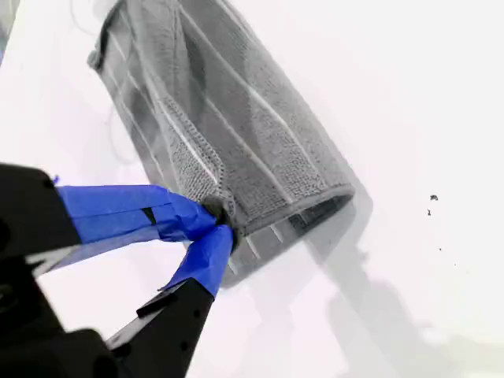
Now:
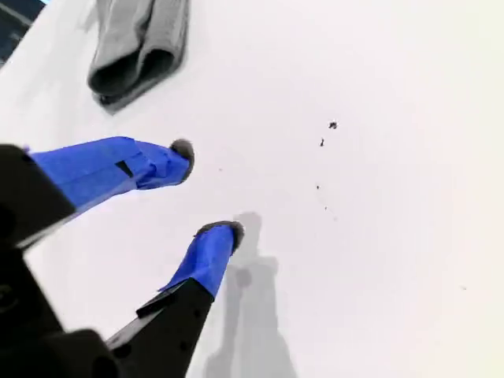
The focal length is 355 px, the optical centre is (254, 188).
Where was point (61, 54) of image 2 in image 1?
[98, 158]
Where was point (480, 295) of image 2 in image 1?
out of view
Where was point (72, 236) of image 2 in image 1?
[212, 331]
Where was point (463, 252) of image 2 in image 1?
out of view
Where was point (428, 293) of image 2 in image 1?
out of view
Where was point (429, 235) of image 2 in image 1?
out of view
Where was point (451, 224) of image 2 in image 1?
out of view
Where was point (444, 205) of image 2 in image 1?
out of view
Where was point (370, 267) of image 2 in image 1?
out of view
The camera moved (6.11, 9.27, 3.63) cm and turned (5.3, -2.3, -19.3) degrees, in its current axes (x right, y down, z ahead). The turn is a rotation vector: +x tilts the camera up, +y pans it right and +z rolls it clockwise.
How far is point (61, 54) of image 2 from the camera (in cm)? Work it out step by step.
Match in image 1: (98, 158)
Lens distortion: small
Corrected for the turn = (98, 158) rotated by (-5.3, 2.3, 19.3) degrees = (129, 144)
Parallax in y = 144 - 54 = 90 px
Pixels from centre = 144 - 188 = -44 px
Depth = (focal length · move down - pixels from centre · move ahead) / parallax = (355 · 9.27 - (-44) · 3.63) / 90 = (3290.85 - (-159.72)) / 90 = 3450.57 / 90 = 38.3 cm
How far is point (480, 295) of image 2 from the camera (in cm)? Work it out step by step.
Match in image 1: out of view, so can't triangulate
Depth by eye ≈ 9.2 cm
